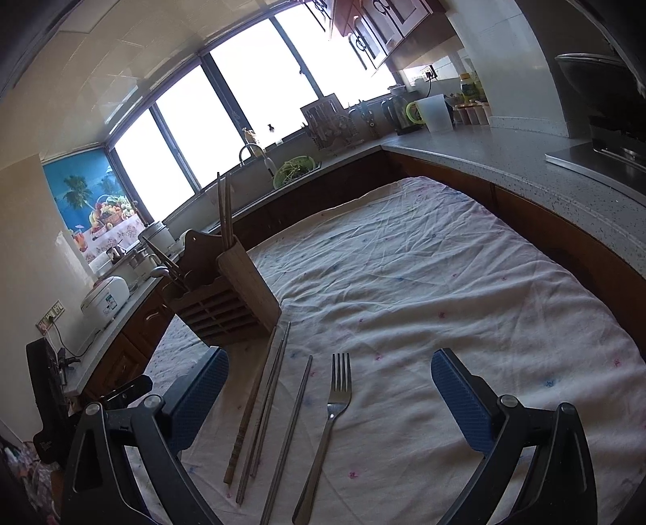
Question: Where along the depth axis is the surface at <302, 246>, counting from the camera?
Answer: Approx. 56.5 centimetres.

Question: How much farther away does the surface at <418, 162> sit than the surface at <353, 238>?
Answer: Approx. 25.2 centimetres.

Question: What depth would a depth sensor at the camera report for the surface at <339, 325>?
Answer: Approx. 30.3 centimetres.

